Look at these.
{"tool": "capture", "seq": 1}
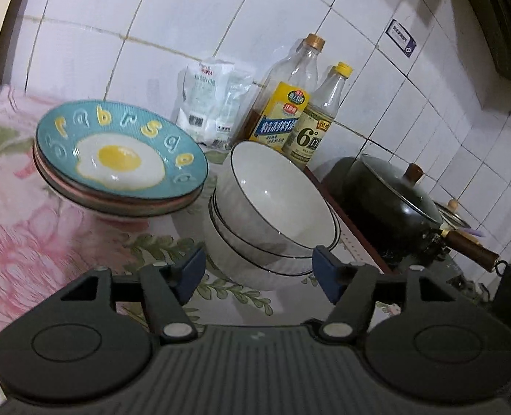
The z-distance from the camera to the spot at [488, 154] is 79.2 centimetres.
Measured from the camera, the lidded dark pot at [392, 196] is 46.6 centimetres away.
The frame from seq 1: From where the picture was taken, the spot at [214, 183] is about 37.2 centimetres away.
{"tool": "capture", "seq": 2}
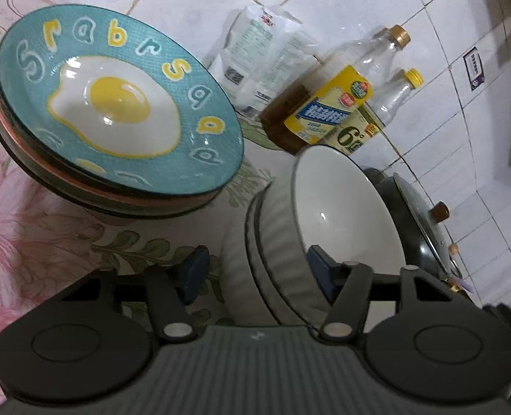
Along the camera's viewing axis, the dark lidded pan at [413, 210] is 41.3 centimetres out.
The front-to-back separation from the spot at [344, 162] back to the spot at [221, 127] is 3.5 centimetres.
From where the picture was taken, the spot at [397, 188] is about 45.0 centimetres away.
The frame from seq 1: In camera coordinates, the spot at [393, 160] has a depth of 76.3 centimetres.
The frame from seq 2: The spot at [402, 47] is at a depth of 29.6 centimetres.
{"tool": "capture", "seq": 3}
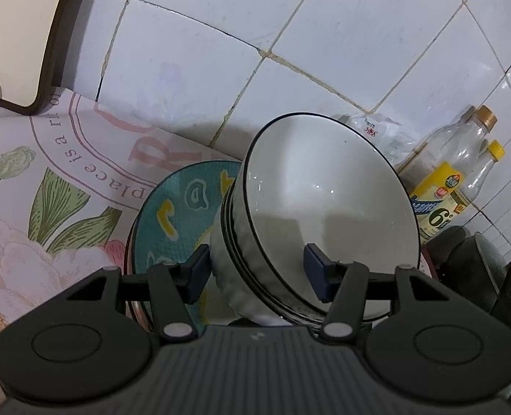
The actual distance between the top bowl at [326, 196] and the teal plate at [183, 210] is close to 10.3 centimetres.
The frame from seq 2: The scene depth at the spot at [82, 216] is 13.1 centimetres.
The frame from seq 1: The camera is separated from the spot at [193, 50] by 37.6 centimetres.
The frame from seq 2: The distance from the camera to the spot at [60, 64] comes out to 13.7 centimetres.
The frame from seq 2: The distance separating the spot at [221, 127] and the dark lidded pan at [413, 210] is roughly 36.4 centimetres.
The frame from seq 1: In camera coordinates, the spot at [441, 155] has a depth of 87.5 centimetres.
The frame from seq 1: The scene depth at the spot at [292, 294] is 27.3 centimetres.
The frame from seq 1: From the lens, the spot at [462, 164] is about 89.4 centimetres away.
